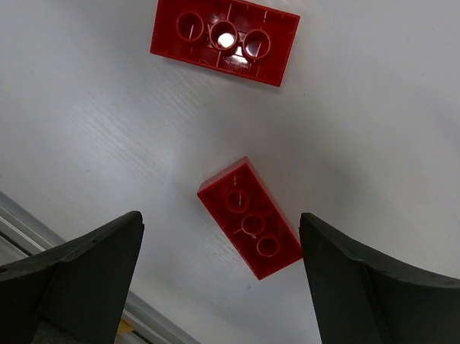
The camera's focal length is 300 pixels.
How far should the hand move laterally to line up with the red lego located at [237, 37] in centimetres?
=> Right 0.8 cm
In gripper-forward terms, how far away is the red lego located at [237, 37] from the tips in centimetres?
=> Approximately 5.3 cm
